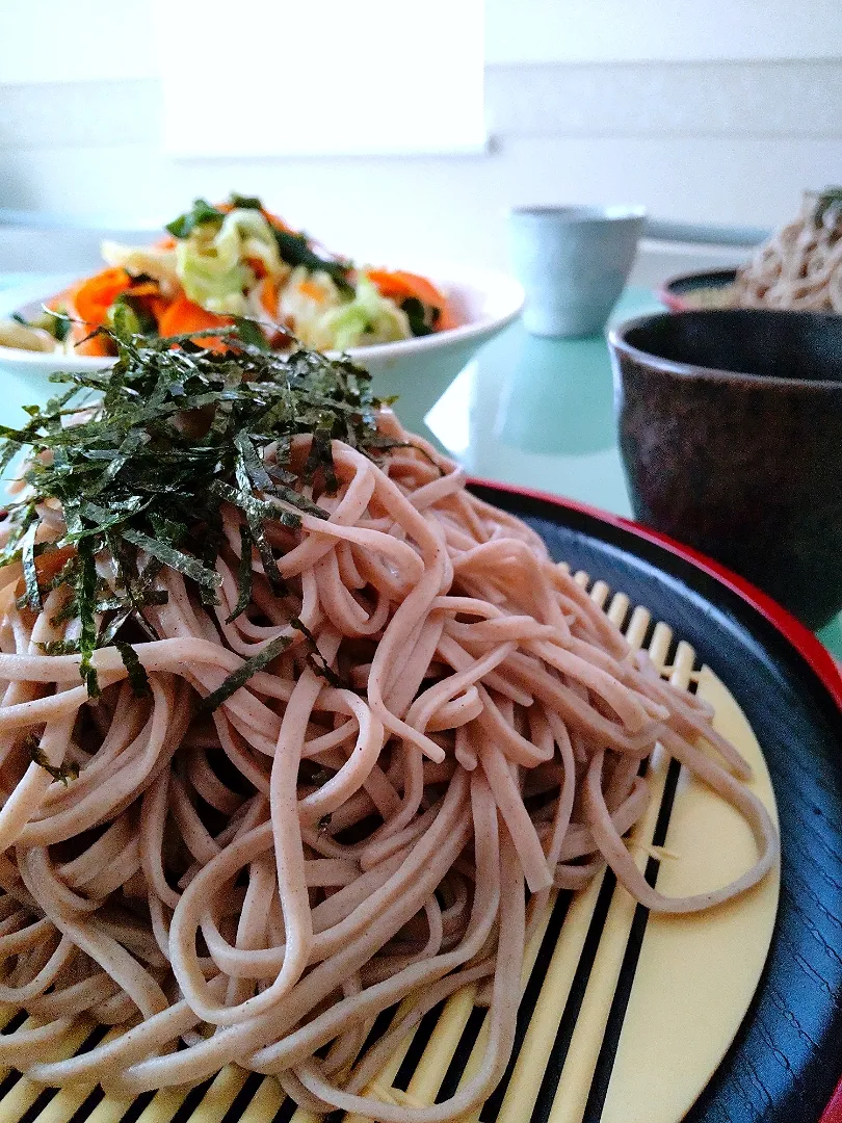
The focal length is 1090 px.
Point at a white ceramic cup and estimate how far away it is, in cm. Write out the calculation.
Location: (573, 264)
Endpoints: (536, 335), (602, 207)
Size in pixels = √((602 − 536)² + (335 − 207)²) = 144 px
Actual size ≈ 8.5 cm
Distance from the camera = focal length × actual size ÷ size in pixels = 1090 × 8.5 ÷ 144 = 64.3 cm
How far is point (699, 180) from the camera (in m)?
0.908
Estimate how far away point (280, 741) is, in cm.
29.2
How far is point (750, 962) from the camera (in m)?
0.276
